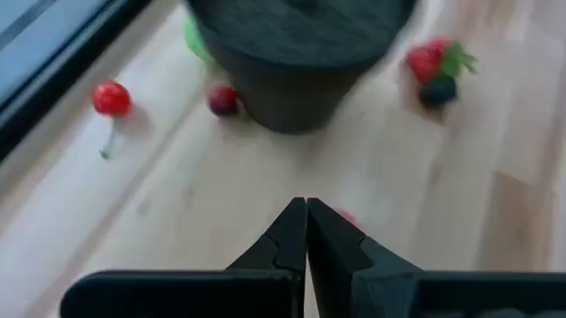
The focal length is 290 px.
Prompt: Camera distance of the spot at <334, 140>? A rough figure will do. Spell it out.
Response: eight inches

Prompt: Which sits further from the lens, the spot at <438, 180> or the spot at <139, 50>?
Response: the spot at <139, 50>

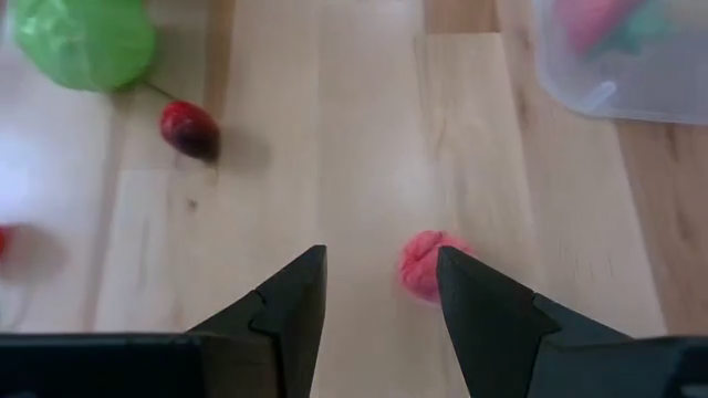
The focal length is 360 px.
Prompt: Camera distance of the spot at <553, 163>? A rough figure will do. Spell it out.
Response: six inches

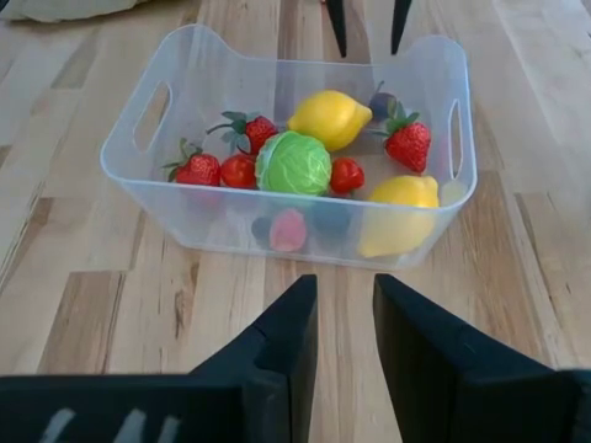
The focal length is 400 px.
Prompt: Camera distance of the spot at <329, 342>? A rough figure will do. Spell it out.
Response: nine inches

